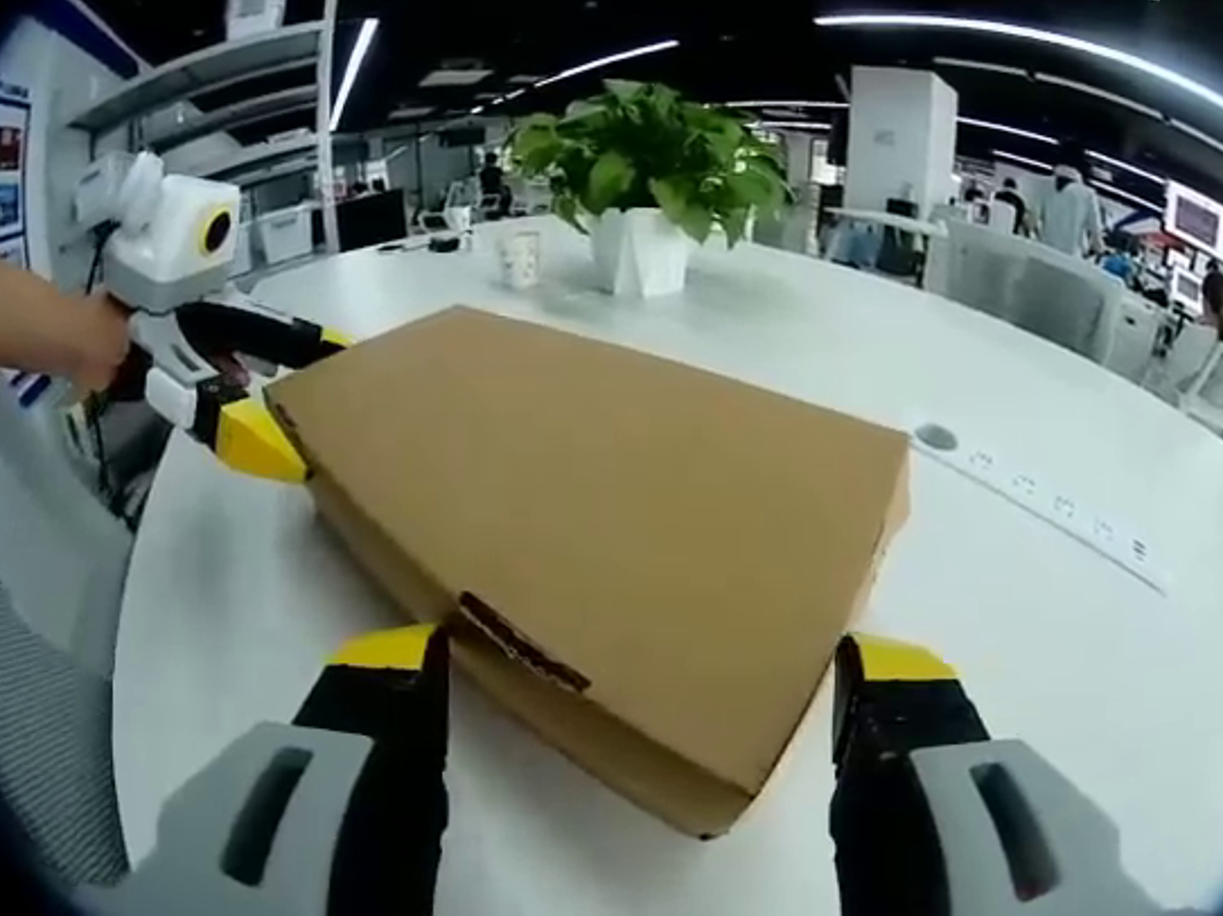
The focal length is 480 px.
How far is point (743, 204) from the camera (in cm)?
56.9
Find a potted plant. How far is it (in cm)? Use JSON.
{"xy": [650, 170], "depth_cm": 53.7}
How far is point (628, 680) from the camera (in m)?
0.084
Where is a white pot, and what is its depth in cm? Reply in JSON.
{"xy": [641, 251], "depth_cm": 61.5}
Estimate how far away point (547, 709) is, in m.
0.098
